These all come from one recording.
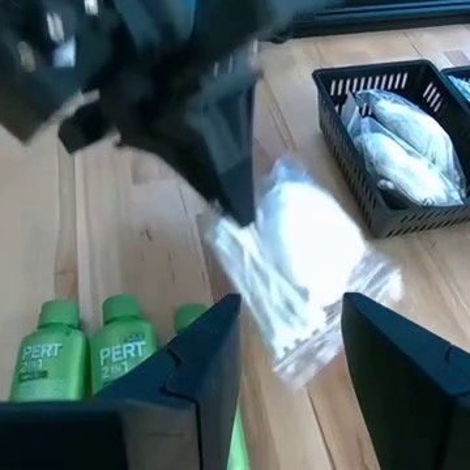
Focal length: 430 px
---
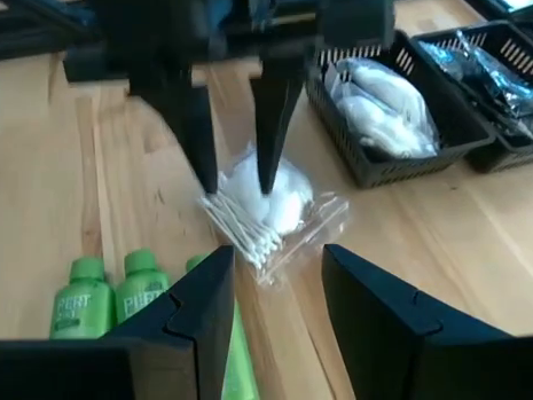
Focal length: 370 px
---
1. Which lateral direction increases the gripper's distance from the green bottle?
Right.
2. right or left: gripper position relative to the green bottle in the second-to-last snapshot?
Right.
